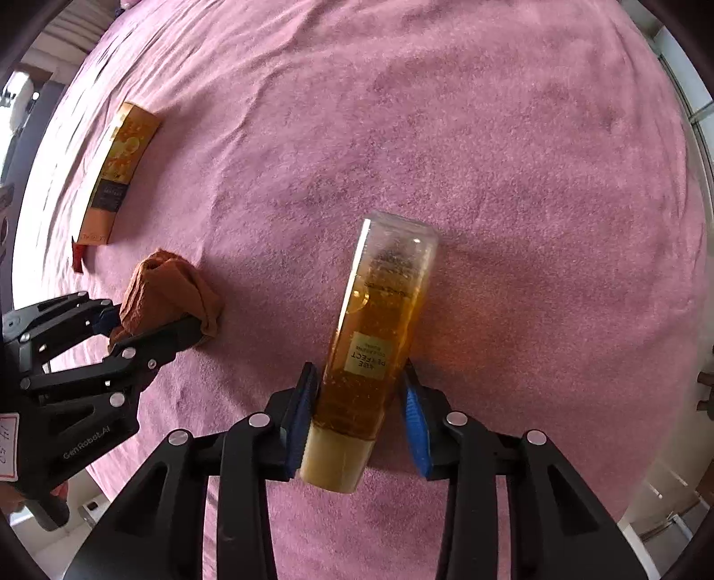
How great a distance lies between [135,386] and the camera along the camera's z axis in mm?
92

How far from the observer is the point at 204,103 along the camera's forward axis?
0.137 meters

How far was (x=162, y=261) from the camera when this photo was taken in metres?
0.117

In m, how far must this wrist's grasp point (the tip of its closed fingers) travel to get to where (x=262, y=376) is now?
0.050

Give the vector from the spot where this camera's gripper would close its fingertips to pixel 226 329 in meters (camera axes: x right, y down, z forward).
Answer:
(-0.071, -0.021, 0.007)

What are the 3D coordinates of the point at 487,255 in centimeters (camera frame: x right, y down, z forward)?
(5.7, -1.9, 10.8)

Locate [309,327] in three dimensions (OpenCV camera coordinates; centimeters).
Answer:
(-2.2, 1.3, 12.6)

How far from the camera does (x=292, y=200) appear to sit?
0.124 m

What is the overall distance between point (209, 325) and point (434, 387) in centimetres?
11.9

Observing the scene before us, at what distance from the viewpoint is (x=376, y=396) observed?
3.87 inches

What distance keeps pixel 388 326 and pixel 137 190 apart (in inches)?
8.63

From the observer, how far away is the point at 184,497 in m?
0.043

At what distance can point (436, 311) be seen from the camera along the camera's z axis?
11.4 centimetres

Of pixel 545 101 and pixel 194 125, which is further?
pixel 194 125

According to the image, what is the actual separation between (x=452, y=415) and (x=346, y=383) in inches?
1.64

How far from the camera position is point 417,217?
0.113 metres

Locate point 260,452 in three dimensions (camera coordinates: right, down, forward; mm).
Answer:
(-26, 41, 63)

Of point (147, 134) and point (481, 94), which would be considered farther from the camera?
point (147, 134)

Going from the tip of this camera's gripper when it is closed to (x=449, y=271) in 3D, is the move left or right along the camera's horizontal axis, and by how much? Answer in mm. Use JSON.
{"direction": "right", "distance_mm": 39}

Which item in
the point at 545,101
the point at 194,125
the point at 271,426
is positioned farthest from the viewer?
the point at 194,125

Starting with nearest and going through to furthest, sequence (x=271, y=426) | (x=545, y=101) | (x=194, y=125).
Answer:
1. (x=271, y=426)
2. (x=545, y=101)
3. (x=194, y=125)

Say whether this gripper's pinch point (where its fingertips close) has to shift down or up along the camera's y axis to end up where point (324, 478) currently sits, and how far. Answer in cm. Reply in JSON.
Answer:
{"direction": "down", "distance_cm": 4.0}

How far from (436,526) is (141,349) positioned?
0.189 metres

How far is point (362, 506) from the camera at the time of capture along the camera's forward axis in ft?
0.409

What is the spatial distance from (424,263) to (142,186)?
8.52 inches

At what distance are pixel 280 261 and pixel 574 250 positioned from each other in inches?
5.64
